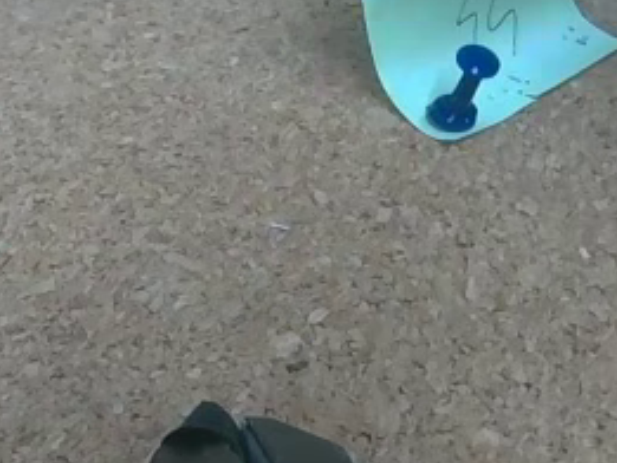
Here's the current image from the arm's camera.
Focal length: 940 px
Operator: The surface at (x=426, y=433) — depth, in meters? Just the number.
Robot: 0.114
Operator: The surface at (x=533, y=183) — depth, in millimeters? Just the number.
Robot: 154
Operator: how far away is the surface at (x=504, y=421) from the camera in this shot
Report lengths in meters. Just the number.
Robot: 0.117
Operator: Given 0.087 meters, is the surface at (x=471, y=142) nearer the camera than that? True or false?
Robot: false
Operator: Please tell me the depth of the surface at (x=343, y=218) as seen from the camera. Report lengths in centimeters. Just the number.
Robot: 14.1
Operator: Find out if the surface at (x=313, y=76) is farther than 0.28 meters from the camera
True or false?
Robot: false
